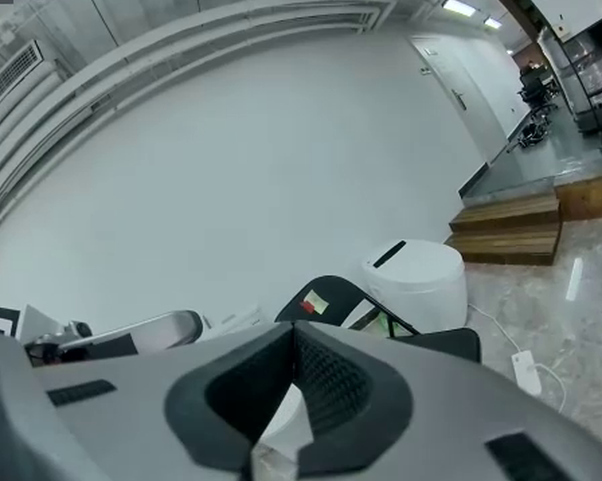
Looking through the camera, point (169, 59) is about 1.1 meters away.
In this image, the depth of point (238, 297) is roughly 1.4 meters.
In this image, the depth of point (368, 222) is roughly 1.6 meters.
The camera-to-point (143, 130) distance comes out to 1.2 meters.
